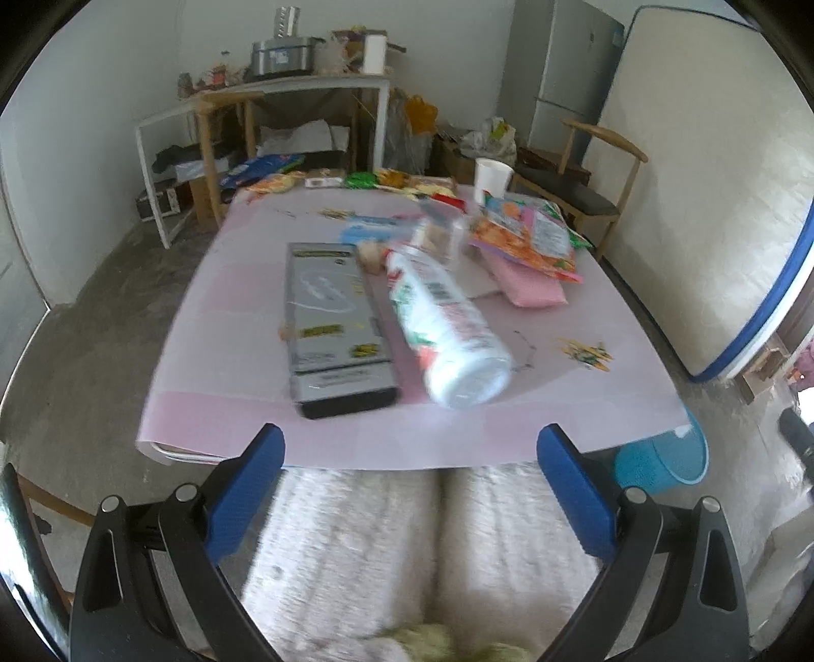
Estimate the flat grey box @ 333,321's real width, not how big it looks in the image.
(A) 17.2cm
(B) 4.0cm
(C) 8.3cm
(C) 8.3cm
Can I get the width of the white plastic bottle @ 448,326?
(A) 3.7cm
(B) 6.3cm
(B) 6.3cm
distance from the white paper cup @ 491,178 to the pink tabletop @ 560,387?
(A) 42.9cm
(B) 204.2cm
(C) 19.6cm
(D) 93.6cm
(A) 42.9cm
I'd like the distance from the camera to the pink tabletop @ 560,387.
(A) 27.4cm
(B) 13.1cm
(A) 27.4cm
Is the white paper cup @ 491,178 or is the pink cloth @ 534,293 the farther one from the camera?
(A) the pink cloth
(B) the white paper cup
(B) the white paper cup
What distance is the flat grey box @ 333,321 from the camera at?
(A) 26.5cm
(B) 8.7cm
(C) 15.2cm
(A) 26.5cm
